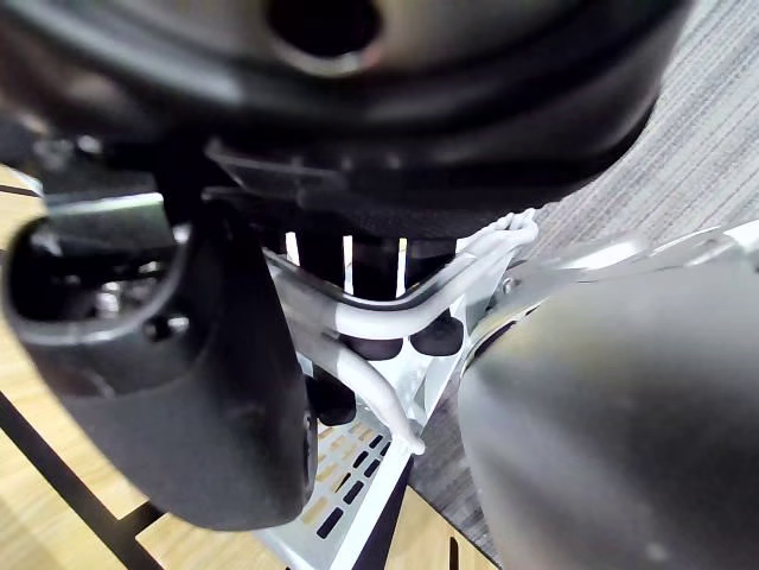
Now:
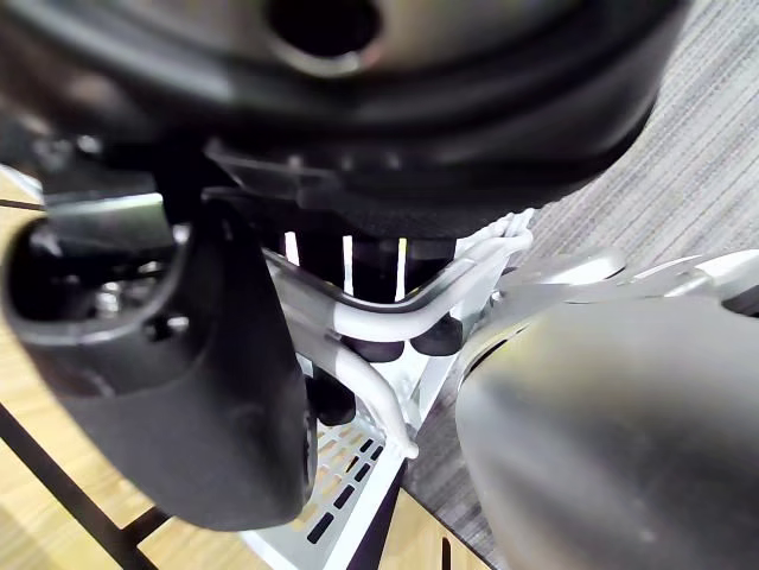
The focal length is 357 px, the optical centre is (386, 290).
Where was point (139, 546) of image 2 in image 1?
[137, 538]
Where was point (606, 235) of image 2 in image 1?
[621, 228]
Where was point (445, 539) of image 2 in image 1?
[452, 539]
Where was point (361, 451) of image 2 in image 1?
[370, 447]
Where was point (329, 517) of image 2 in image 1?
[338, 512]
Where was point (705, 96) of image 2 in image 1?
[724, 84]
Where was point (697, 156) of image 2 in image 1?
[717, 146]
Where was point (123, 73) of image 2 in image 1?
on the gripper
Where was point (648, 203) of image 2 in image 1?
[665, 195]
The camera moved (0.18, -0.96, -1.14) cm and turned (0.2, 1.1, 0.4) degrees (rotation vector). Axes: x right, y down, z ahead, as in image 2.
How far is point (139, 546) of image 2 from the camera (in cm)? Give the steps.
In image 1: (137, 538)
Lens distortion: small
With the camera's turn undone = (137, 538) rotated by (-0.2, -1.1, -0.4) degrees = (128, 545)
Parallax in x = 128 − 139 = -11 px
Pixels from centre = 128 − 386 = -258 px
Depth = (focal length × move right − pixels from centre × move ahead) / parallax = (357 × 0.18 − (-258) × (-1.14)) / (-11) = (64.26 − 294.12) / (-11) = -229.86 / (-11) = 20.9 cm
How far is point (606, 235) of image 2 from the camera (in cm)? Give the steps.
In image 1: (621, 228)
Lens distortion: small
With the camera's turn undone = (621, 228) rotated by (-0.2, -1.1, -0.4) degrees = (611, 228)
Parallax in y = 228 − 235 = -7 px, too small to triangulate
Estimated depth ≈ 59.1 cm
